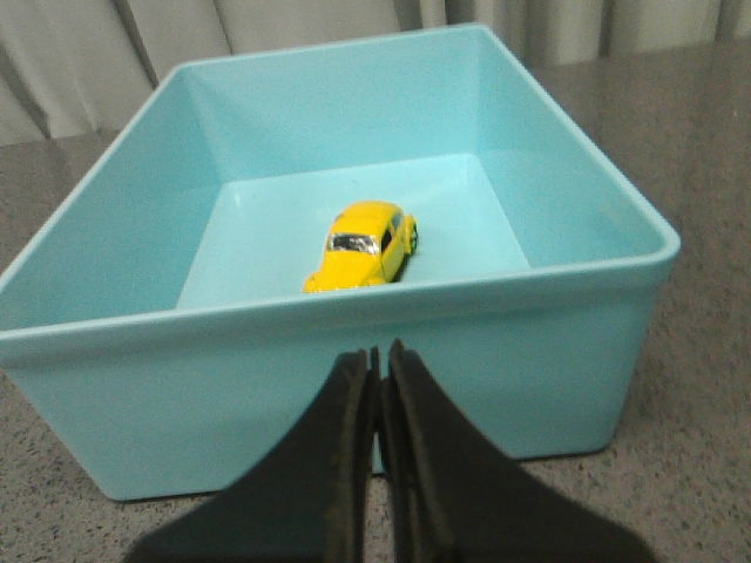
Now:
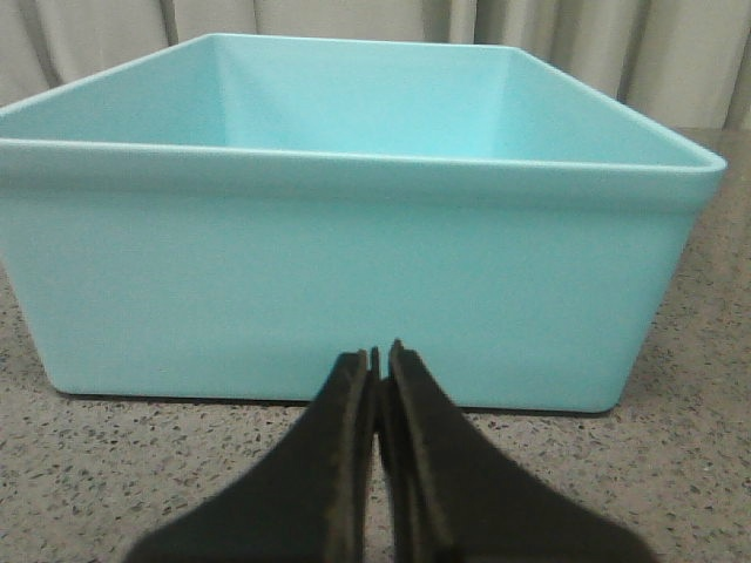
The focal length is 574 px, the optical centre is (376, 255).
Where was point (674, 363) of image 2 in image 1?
[665, 376]
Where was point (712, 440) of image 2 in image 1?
[702, 465]
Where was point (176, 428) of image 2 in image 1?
hidden
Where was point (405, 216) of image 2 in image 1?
[389, 337]
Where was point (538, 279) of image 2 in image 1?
[521, 365]
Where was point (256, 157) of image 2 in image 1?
[244, 316]
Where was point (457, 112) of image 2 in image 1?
[438, 103]
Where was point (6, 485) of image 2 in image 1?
out of view
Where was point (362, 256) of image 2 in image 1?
hidden
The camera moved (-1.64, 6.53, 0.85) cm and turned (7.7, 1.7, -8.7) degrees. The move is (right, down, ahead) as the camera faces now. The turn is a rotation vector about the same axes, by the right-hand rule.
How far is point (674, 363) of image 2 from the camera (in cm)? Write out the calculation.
Match in image 1: (665, 376)
Lens distortion: small
With the camera's turn undone = (665, 376) rotated by (-7.7, -1.7, 8.7) degrees = (628, 500)
Shift in y = 500 - 363 = 137 px
Pixels from centre = 500 - 255 = 245 px
Depth = (focal length * move down - pixels from centre * move ahead) / shift = (574 * 6.53 - 245 * 0.85) / 137 = (3748.22 - 208.25) / 137 = 3539.97 / 137 = 25.8 cm
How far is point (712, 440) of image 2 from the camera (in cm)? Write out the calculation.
Match in image 1: (702, 465)
Lens distortion: small
With the camera's turn undone = (702, 465) rotated by (-7.7, -1.7, 8.7) degrees = (658, 603)
Shift in y = 603 - 440 = 163 px
Pixels from centre = 603 - 255 = 348 px
Depth = (focal length * move down - pixels from centre * move ahead) / shift = (574 * 6.53 - 348 * 0.85) / 163 = (3748.22 - 295.8) / 163 = 3452.42 / 163 = 21.2 cm
